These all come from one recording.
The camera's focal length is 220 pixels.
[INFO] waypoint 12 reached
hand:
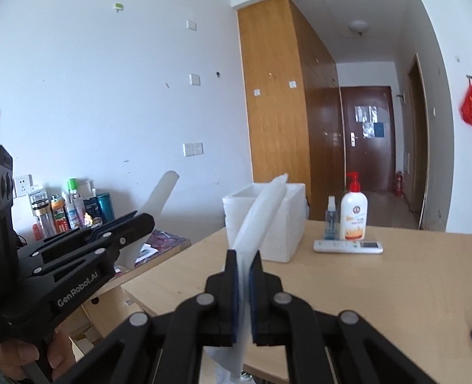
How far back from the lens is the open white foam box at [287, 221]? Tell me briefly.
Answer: It's about 0.47 m away.
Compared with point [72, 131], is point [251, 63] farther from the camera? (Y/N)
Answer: Y
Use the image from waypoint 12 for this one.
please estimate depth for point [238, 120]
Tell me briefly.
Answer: It's 1.91 m away.
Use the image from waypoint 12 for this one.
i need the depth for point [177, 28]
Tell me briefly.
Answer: Maybe 1.22 m.
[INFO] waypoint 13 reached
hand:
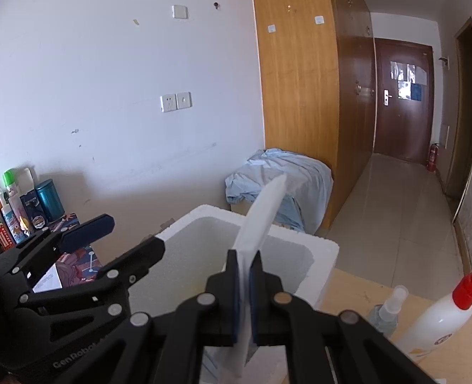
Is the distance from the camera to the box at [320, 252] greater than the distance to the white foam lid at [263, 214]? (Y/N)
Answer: Y
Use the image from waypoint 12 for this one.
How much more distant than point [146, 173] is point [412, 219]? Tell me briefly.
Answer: That's about 0.98 m.
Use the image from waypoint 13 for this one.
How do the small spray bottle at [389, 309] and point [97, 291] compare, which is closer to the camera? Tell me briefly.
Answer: Closer: point [97, 291]
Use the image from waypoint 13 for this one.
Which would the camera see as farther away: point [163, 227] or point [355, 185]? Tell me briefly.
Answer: Point [355, 185] lies farther out.
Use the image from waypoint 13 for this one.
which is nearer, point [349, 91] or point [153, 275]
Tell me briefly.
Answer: Closer: point [153, 275]
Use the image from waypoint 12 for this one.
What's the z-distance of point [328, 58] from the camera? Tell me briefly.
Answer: I'd estimate 2.78 m.
